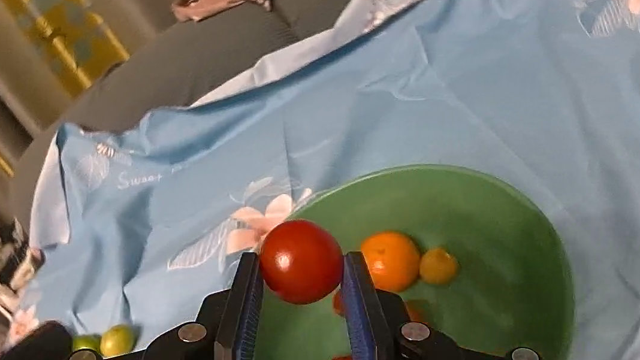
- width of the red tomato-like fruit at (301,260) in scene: 1.1 inches
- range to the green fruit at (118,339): 13.2 inches
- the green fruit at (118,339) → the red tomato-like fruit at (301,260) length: 13.4 inches
